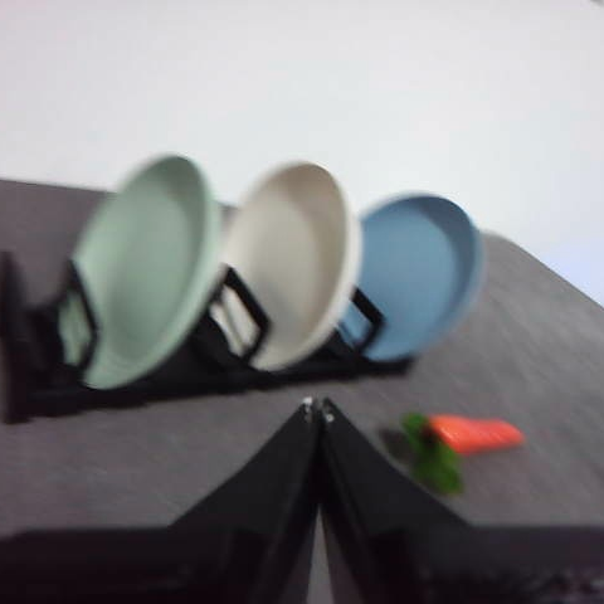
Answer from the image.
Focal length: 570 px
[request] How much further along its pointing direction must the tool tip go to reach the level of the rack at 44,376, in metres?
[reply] 0.288
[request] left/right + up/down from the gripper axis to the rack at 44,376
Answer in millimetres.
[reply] 215 left, 141 down
